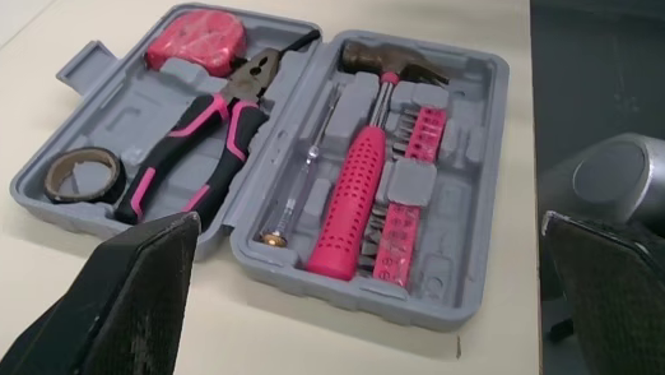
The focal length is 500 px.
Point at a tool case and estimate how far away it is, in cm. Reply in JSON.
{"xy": [131, 102], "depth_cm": 31.7}
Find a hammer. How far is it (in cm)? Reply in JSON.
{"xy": [395, 63], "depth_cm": 32.6}
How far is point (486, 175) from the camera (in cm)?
26.8
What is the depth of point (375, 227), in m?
0.252
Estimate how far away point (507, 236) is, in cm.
26.3
